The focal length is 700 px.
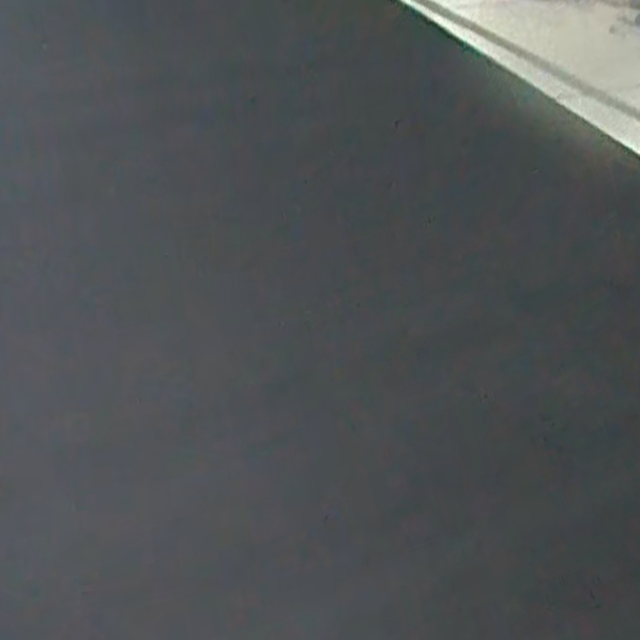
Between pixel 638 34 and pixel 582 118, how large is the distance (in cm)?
42.6

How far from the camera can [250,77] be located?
3.712ft

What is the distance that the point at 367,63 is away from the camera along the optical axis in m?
1.057

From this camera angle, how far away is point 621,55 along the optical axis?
130.7 cm

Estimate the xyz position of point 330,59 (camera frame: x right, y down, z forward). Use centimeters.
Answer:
(1.5, -39.2, 107.0)

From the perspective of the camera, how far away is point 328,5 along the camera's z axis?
1.022m

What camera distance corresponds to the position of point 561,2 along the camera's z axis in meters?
1.537

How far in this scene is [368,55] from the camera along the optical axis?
3.396 ft

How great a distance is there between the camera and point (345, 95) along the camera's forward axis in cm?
113.4

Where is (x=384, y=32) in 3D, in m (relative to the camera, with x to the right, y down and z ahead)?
(0.093, -0.414, 1.026)

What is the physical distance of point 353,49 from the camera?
1038 millimetres

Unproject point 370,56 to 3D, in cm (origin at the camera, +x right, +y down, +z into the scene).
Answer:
(7.4, -38.5, 103.7)

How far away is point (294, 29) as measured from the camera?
39.50 inches
